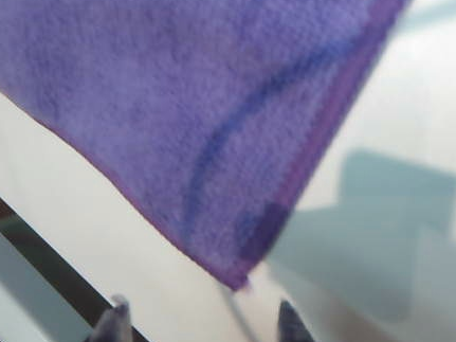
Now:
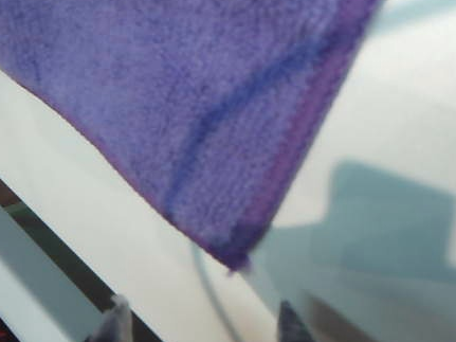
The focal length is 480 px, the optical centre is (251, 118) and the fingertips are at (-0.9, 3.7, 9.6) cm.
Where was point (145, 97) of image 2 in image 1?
[160, 140]
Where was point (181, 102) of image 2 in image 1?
[194, 145]
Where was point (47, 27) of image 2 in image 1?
[70, 74]
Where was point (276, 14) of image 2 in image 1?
[282, 81]
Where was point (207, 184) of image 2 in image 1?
[215, 216]
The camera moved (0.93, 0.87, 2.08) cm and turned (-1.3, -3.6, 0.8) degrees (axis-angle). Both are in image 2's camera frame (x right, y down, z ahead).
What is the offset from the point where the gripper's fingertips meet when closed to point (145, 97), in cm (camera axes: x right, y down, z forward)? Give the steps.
Match in image 1: (160, 140)
Lens distortion: small
With the camera's turn undone = (160, 140) rotated by (1.3, 3.6, -0.8) degrees = (191, 130)
Shift in x = 191 - 145 = 46 px
Pixels from centre = 191 - 251 = -60 px
Depth = (focal length × move right - pixels from centre × move ahead) / shift = (480 × 0.93 - (-60) × 2.08) / 46 = (446.4 - (-124.8)) / 46 = 571.2 / 46 = 12.4 cm
Right of the camera = (x - centre x) × depth / focal length = (145 - 251) × 12.4 / 480 = -2.7 cm
Down from the camera = (y - centre y) × depth / focal length = (97 - 118) × 12.4 / 480 = -0.5 cm
From the fingertips = (right, down, depth) - fingertips = (-2.7, -0.5, 12.4) - (-0.9, 3.7, 9.6) = (-1.8, -4.2, 2.8) cm
Between the fingers? no
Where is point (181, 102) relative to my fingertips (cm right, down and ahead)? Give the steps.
Match in image 1: (194, 145)
Lens distortion: small
With the camera's turn undone = (194, 145) rotated by (1.3, 3.6, -0.8) degrees = (225, 135)
Shift in x = 225 - 181 = 44 px
Pixels from centre = 225 - 251 = -26 px
Depth = (focal length × move right - pixels from centre × move ahead) / shift = (480 × 0.93 - (-26) × 2.08) / 44 = (446.4 - (-54.08)) / 44 = 500.48 / 44 = 11.4 cm
Right of the camera = (x - centre x) × depth / focal length = (181 - 251) × 11.4 / 480 = -1.7 cm
Down from the camera = (y - centre y) × depth / focal length = (102 - 118) × 11.4 / 480 = -0.4 cm
From the fingertips = (right, down, depth) - fingertips = (-1.7, -0.4, 11.4) - (-0.9, 3.7, 9.6) = (-0.8, -4.1, 1.8) cm
Between the fingers? no
